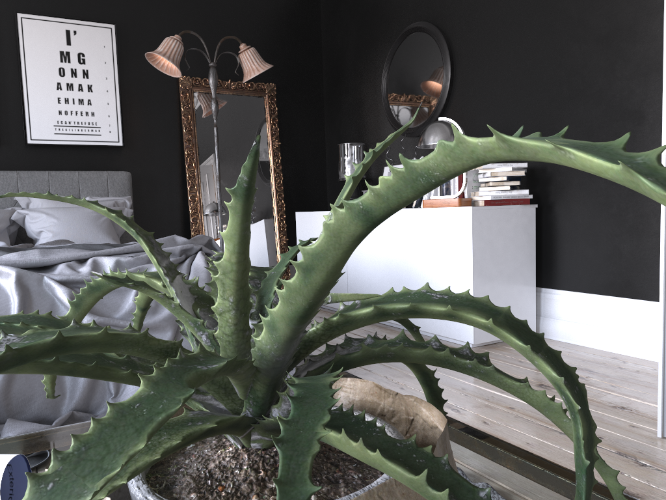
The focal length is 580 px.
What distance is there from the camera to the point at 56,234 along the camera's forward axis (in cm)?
428

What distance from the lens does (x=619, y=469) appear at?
1.92m

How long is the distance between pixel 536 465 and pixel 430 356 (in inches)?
18.5

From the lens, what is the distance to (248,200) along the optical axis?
0.89 ft

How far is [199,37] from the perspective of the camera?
15.9 feet

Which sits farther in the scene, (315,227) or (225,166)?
(225,166)

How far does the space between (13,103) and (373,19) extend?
3.20m

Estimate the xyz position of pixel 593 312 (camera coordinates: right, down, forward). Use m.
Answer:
(1.59, 0.31, 3.51)

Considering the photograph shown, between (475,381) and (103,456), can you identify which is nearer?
(103,456)

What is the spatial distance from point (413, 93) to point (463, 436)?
14.4 ft

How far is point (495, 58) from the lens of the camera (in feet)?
13.4

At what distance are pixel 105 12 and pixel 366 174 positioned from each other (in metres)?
2.74

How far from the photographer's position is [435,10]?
180 inches

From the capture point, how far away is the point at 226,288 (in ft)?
0.99

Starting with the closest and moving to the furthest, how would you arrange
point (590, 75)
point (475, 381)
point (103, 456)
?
point (103, 456)
point (475, 381)
point (590, 75)

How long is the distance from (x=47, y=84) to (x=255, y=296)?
521cm

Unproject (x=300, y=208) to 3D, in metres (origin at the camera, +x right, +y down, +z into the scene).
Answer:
(-0.34, -0.57, 6.15)

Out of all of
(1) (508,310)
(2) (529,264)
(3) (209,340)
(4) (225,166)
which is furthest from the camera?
(4) (225,166)

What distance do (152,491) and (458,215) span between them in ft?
11.2

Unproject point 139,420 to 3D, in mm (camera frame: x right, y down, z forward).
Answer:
(-71, 58, 211)

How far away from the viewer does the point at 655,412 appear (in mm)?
2429

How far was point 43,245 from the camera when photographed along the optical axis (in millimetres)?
3796
